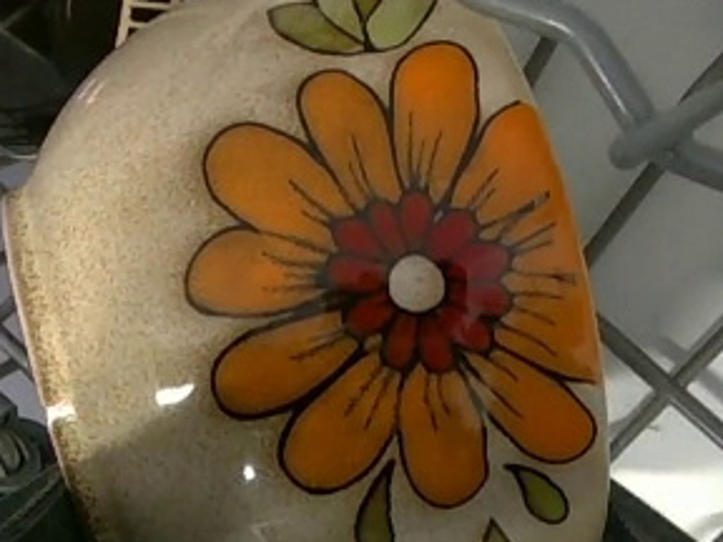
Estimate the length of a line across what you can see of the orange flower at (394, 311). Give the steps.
Physical size: about 5.2 cm
Opposite edges: (328, 71), (448, 506)
Apparent size = sqrt((448 - 328)^2 + (506 - 71)^2) = 451 px
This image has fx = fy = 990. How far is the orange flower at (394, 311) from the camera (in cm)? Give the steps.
Distance = focal length * physical size / apparent size = 990 * 5.2 / 451 = 11.4 cm
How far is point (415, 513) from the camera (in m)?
0.11
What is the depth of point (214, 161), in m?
0.11
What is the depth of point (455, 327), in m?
0.12
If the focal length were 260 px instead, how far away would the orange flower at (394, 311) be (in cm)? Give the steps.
Distance = focal length * physical size / apparent size = 260 * 5.2 / 451 = 3.0 cm
